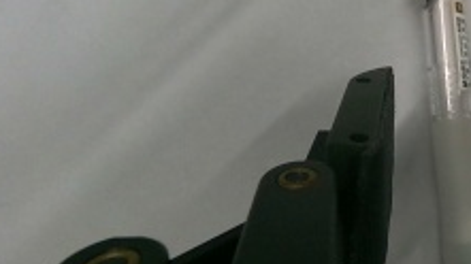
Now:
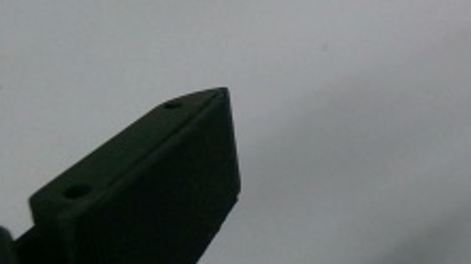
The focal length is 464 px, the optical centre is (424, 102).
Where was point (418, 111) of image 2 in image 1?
out of view
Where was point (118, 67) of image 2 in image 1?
out of view
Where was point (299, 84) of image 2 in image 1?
out of view
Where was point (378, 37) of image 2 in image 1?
out of view
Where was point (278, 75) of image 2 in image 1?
out of view
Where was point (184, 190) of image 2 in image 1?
on the gripper
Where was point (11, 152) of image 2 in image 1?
out of view
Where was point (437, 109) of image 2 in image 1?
out of view
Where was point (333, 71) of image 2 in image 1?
out of view
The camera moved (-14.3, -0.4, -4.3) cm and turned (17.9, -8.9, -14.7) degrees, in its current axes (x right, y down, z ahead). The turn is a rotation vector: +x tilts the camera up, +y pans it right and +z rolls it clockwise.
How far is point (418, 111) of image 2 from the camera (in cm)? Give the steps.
Same point in image 1: out of view, so can't triangulate
Estimated depth ~ 17.4 cm
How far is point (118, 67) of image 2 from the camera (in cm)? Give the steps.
Same point in image 1: out of view, so can't triangulate
Estimated depth ~ 17.6 cm
